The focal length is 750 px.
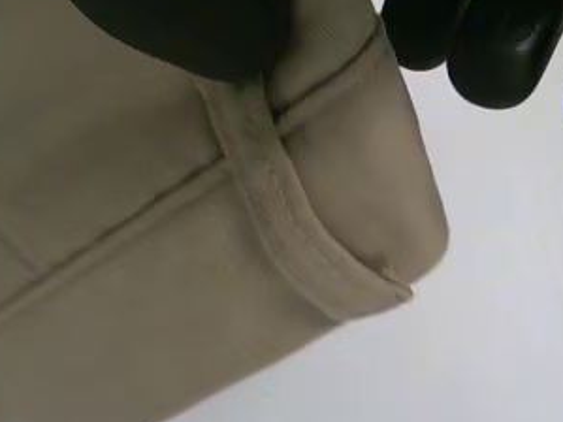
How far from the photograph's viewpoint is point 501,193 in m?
0.418

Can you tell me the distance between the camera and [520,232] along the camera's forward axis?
414 millimetres

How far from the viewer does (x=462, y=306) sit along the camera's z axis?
36.2 cm

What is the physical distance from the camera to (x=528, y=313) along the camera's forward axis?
15.45 inches

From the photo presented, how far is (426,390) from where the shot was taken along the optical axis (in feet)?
1.087

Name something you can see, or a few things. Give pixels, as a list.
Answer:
- shorts (170, 223)

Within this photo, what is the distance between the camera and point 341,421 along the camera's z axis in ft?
0.987

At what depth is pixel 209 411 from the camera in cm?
27.0
